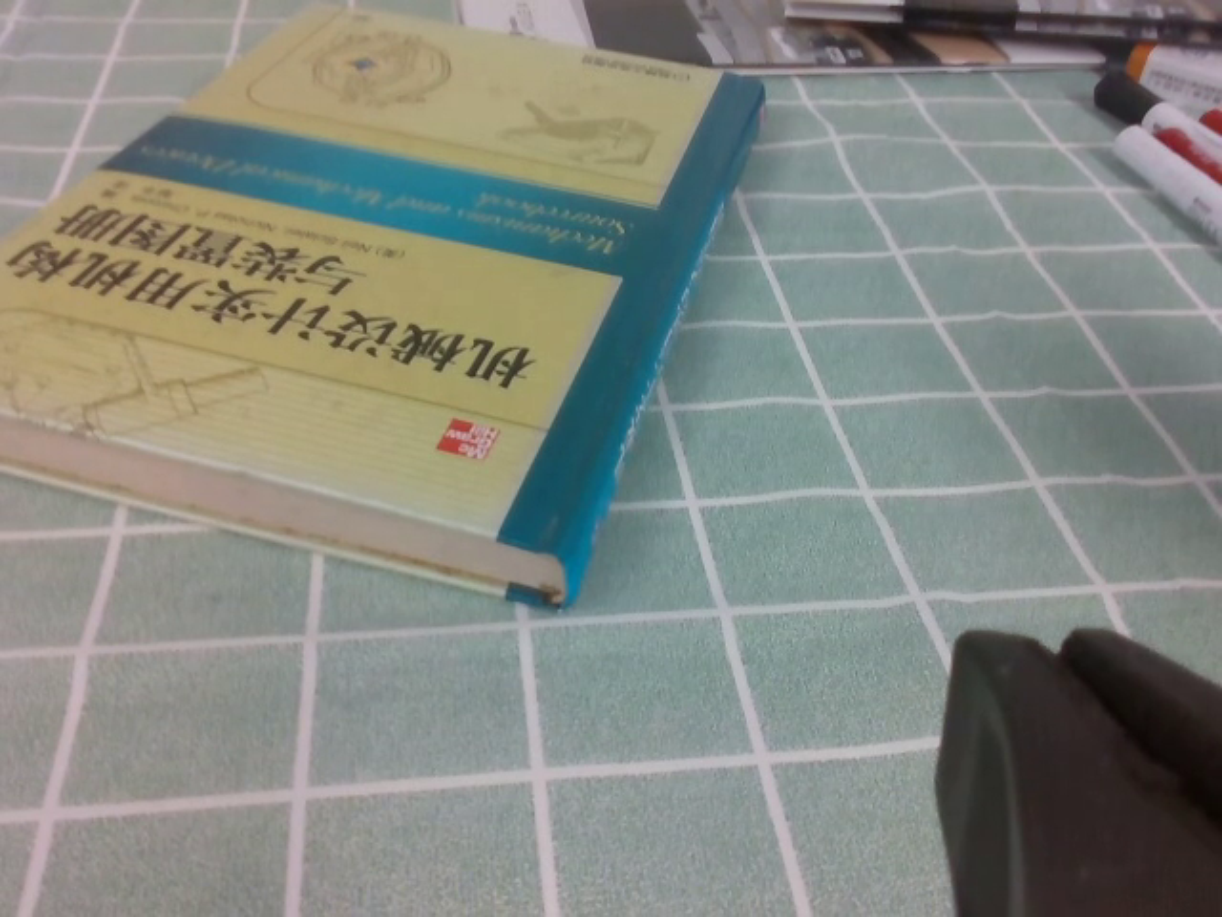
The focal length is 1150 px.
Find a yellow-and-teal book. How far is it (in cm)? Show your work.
Pixel: (344, 289)
Opposite edges: (57, 199), (664, 345)
Size in pixels = sqrt((664 - 57)^2 + (345 - 199)^2) = 624 px
Real size: about 19.2 cm
Depth = focal length * real size / size in pixels = 1150 * 19.2 / 624 = 35.4 cm
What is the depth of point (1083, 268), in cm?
40.7
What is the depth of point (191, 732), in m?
0.249
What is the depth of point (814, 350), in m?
0.362
